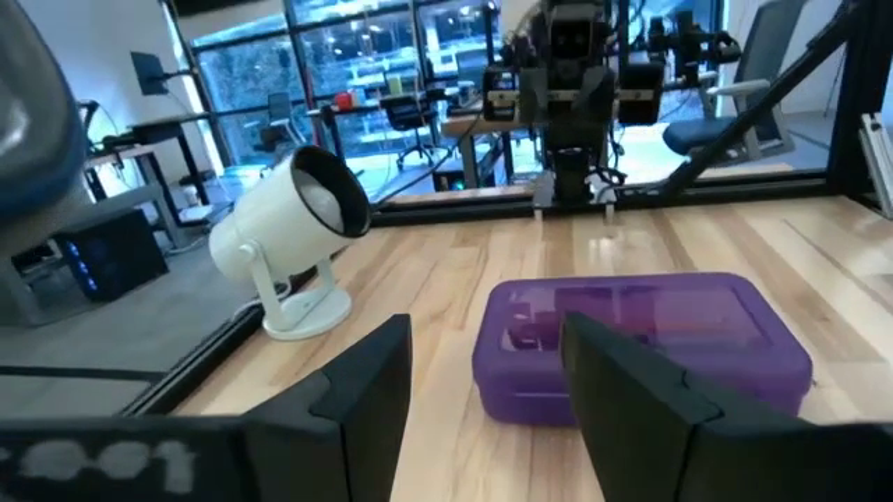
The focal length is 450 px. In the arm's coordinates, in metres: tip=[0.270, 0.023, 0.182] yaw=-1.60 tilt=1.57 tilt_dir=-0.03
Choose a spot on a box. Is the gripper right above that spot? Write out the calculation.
Box: pixel (642, 314)
Where the gripper would land: below the picture
Gap right in the picture ≈ 0.123 m
Gap up in the picture ≈ 0.211 m
Picture right, in the arm's axes = (cos(yaw), sin(yaw)) = (cos(-1.60), sin(-1.60)) = (-0.029, -1.000)
Picture up, in the arm's axes = (-sin(yaw), cos(yaw)) = (1.000, -0.029)
Move = gap right × picture right + gap up × picture up = 0.123 × (-0.029, -1.000) + 0.211 × (1.000, -0.029) = (0.207, -0.129) m
Goal = tip + move = (0.270, 0.023) + (0.207, -0.129) = (0.477, -0.106) m
Length of the move = √(0.207² + (-0.129)²) = 0.244 m
Lined up (within 0.02 m)? 0.244 ≥ 0.02, so no
